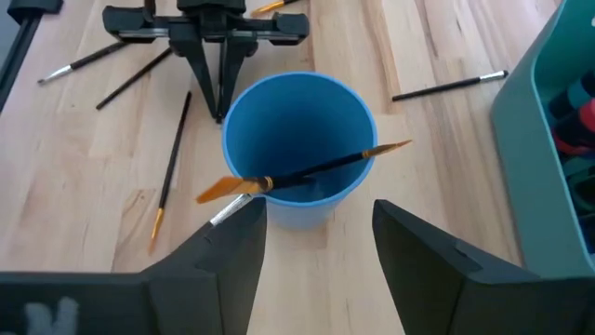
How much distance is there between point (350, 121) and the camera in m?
0.188

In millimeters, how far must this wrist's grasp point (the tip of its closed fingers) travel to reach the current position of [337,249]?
163

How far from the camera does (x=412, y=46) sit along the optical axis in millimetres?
356

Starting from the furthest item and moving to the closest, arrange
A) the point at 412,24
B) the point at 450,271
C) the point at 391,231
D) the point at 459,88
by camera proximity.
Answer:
the point at 412,24
the point at 459,88
the point at 391,231
the point at 450,271

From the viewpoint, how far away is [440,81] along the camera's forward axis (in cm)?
33.6

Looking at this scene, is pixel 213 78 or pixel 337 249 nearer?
pixel 337 249

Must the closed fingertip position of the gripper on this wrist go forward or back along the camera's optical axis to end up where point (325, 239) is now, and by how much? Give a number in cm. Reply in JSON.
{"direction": "forward", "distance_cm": 15.6}

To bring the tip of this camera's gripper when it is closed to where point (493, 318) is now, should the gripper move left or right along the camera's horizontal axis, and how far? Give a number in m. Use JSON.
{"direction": "right", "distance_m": 0.025}

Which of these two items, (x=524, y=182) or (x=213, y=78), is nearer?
(x=524, y=182)

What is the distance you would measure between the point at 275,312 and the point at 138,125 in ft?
0.750

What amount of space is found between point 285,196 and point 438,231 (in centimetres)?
20.1

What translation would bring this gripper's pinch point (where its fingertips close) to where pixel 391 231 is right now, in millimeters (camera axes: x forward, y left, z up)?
(-18, -19, 0)

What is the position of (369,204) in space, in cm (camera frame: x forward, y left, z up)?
(27.8, -6.9, -3.2)

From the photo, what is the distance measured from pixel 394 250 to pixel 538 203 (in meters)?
0.219

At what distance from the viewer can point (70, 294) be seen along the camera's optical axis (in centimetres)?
3.3

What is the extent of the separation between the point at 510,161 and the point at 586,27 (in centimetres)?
12.9

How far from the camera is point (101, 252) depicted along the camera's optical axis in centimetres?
25.9

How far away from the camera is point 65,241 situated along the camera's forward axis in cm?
26.2

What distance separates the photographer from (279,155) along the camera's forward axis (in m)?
0.245

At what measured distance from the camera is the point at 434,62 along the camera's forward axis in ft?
1.137

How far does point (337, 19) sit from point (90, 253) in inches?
14.42

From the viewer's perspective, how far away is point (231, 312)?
0.068 metres

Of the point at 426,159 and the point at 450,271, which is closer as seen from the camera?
the point at 450,271

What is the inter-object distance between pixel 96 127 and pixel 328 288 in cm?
28.0

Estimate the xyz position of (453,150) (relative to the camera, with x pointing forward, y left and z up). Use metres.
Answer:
(0.301, -0.159, 0.019)

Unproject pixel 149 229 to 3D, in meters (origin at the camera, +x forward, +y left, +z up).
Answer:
(0.267, 0.130, -0.054)

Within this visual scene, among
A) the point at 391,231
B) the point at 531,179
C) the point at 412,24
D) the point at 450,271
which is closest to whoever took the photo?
the point at 450,271
